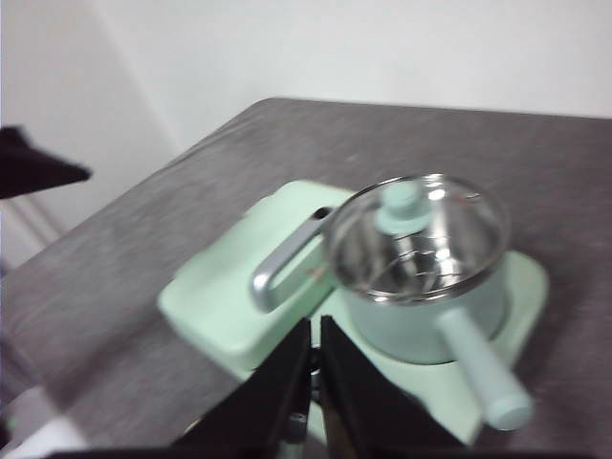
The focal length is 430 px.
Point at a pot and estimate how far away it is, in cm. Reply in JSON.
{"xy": [415, 246], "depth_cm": 40.3}
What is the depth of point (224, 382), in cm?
48.7
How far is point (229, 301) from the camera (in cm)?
45.0
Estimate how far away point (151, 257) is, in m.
0.718
